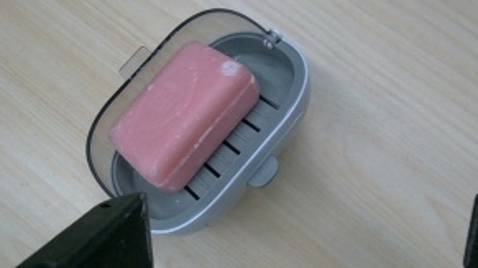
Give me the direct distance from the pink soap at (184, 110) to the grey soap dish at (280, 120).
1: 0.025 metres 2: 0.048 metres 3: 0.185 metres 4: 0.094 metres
2
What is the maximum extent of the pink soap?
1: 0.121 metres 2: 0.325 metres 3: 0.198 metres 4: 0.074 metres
4
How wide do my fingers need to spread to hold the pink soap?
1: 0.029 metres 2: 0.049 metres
2
